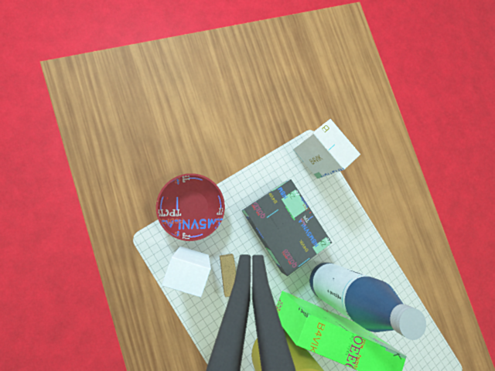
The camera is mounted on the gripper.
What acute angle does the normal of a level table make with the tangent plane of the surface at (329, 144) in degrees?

~89°.

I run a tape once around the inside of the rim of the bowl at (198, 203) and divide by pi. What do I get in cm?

~9.4cm.

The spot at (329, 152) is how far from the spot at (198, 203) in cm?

~21.2cm.

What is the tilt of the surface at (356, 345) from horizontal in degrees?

~0°.

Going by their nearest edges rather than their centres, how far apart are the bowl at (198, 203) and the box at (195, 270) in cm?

~1.2cm.

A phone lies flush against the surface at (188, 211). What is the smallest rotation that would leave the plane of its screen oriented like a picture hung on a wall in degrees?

~90°.

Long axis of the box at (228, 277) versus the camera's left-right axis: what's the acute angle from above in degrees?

~82°.

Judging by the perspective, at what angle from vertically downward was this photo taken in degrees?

~12°.

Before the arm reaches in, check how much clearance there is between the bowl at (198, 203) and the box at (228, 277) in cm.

~3.8cm.

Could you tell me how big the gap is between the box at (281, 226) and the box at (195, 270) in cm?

~8.2cm.

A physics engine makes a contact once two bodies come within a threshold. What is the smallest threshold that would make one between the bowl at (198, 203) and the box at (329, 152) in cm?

~14.6cm.

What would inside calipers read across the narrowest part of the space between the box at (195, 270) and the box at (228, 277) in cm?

~1.7cm.

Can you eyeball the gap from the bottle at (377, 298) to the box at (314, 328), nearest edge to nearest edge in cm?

~1.2cm.

